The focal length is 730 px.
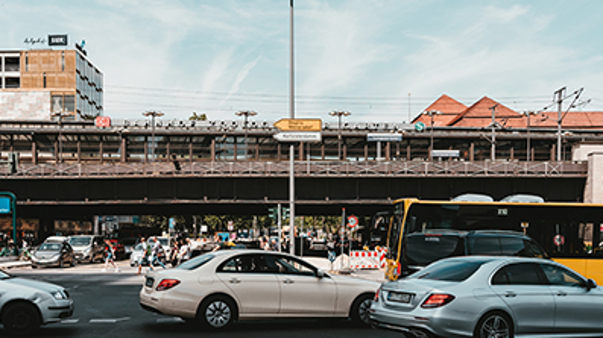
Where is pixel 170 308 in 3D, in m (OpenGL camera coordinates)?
(-2.22, -2.38, -12.29)

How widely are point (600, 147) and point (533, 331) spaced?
1966 inches

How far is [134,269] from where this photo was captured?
35.5m

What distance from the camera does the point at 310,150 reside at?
72.4 metres

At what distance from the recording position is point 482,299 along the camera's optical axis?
991cm

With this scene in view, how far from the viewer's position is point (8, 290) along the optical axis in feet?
39.4

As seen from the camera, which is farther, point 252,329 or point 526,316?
point 252,329

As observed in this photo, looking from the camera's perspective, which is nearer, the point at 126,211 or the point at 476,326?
the point at 476,326

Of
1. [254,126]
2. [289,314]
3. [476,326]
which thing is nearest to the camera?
[476,326]

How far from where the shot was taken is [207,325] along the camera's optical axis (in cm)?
1245

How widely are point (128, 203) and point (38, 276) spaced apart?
19223mm

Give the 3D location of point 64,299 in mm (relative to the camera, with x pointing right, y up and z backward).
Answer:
(-4035, -2232, -12388)

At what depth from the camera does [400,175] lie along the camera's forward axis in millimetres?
46699

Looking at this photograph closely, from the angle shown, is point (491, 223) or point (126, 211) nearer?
point (491, 223)

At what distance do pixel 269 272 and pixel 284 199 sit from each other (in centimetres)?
3541

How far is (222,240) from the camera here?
184 feet

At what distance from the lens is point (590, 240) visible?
20436 millimetres

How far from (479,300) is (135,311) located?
867 cm

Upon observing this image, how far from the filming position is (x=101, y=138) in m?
69.4

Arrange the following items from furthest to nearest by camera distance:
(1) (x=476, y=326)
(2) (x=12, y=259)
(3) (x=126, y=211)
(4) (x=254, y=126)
(4) (x=254, y=126), (3) (x=126, y=211), (2) (x=12, y=259), (1) (x=476, y=326)

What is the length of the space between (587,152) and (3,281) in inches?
1889

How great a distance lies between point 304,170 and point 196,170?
7.04 meters

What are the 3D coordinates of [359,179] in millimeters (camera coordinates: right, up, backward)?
(3805, -722, -47805)
